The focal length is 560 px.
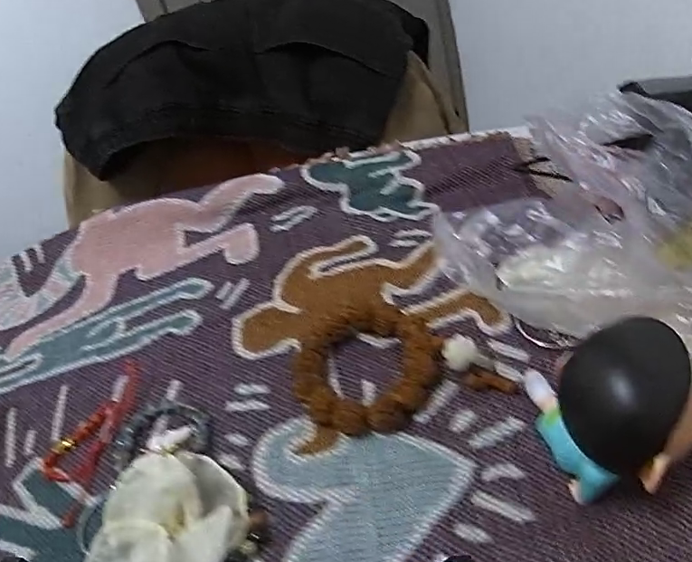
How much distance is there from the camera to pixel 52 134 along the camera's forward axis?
1584mm

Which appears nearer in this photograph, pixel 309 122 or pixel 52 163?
pixel 309 122

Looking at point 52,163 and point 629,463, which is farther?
point 52,163

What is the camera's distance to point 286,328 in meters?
0.366

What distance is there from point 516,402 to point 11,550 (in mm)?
304

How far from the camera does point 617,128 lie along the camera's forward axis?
0.347m

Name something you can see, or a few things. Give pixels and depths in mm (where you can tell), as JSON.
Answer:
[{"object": "dark bead bracelet", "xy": [163, 427]}, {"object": "white pouch", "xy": [167, 527], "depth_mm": 242}, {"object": "brown bead bracelet", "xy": [362, 373]}, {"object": "clear bag", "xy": [669, 264]}, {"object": "figurine", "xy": [620, 409], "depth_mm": 191}, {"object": "red string bracelet", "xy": [95, 441]}]

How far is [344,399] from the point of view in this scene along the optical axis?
0.292m

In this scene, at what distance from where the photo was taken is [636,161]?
1.059 ft

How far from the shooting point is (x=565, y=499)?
0.236 metres

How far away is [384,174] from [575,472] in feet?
1.054

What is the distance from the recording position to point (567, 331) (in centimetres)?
26.9

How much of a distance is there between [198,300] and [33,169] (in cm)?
156.7

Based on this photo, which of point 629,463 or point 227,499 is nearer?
point 629,463

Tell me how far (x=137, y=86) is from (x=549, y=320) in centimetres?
59.5

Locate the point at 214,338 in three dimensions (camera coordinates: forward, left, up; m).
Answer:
(0.373, 0.089, -0.038)

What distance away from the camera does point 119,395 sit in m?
0.346

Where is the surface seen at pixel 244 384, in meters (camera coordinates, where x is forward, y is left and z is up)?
(0.332, 0.062, -0.063)
